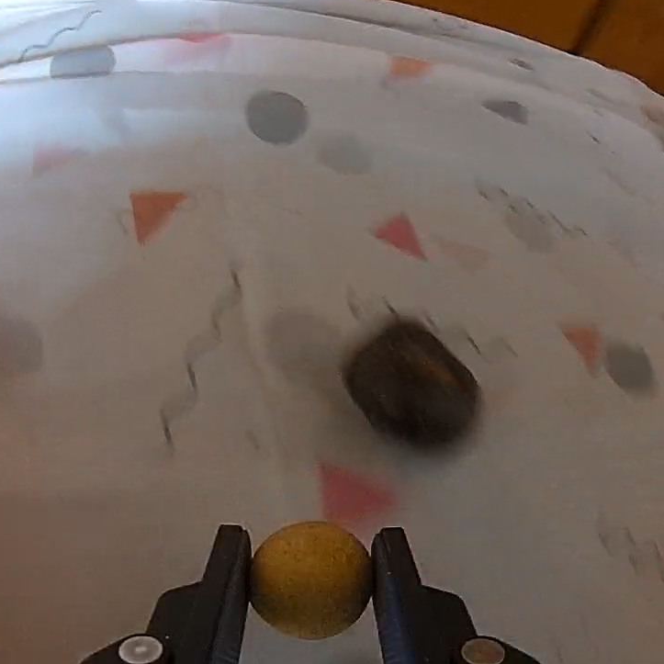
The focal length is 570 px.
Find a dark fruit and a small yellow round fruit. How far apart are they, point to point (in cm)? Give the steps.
Dark fruit: at (406, 382), depth ~ 16.3 cm
Small yellow round fruit: at (309, 573), depth ~ 10.0 cm
Offset in the image plane ~ 4.6 cm
Depth offset = 16.3 - 10.0 = 6.3 cm
Total distance = sqrt(offset in the image plane**2 + depth offset**2) = sqrt(4.6**2 + 6.3**2) = 7.8 cm
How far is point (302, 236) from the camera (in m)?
0.22
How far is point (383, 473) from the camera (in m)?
0.17
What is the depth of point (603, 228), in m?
0.28
